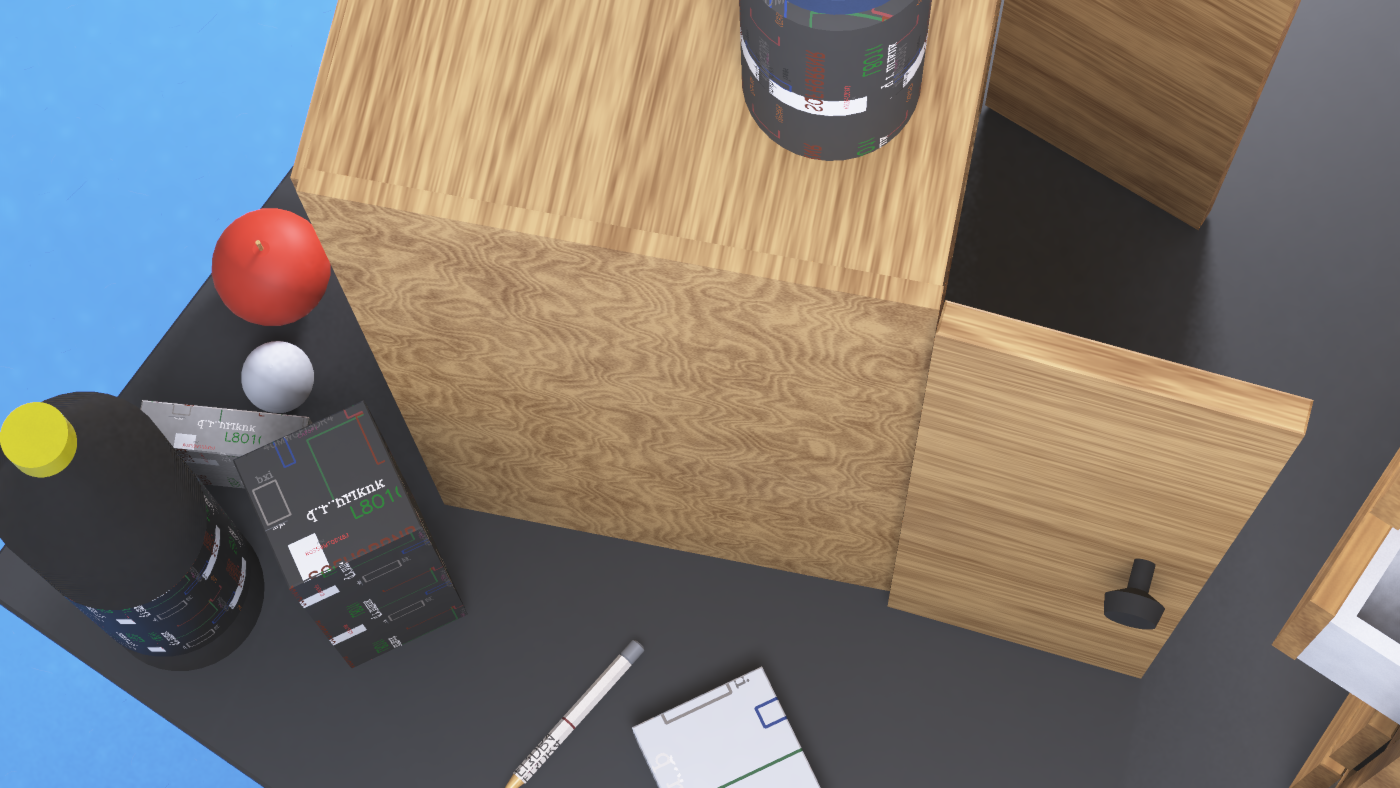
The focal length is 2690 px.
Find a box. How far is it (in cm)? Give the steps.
Pixel: (350, 535)
Edges: (281, 569), (417, 506)
Span in pixels = √((417 - 281)² + (569 - 506)²) = 150 px
Physical span ≈ 7.1 cm
Depth = focal length × physical span / span in pixels = 2690 × 7.1 / 150 = 127.3 cm
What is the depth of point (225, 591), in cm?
138.7
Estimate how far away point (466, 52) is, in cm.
104.4
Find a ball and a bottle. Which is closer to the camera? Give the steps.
Ball: at (277, 377), depth ≈ 146.7 cm
Bottle: at (126, 530), depth ≈ 123.1 cm
Comparison: 123.1 < 146.7
Closer to the camera: bottle
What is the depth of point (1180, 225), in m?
1.519
